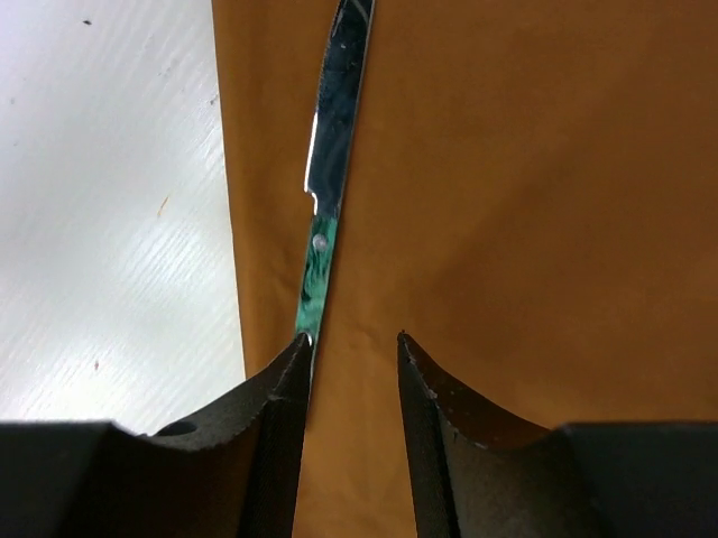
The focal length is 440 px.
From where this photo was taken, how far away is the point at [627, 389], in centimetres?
20.5 centimetres
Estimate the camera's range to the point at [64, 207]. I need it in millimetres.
215 millimetres
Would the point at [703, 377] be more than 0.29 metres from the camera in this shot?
no
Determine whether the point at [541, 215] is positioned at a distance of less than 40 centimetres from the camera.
yes
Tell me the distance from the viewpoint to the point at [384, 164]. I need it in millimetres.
192 millimetres
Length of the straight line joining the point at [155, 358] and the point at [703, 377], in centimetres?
26.8 centimetres
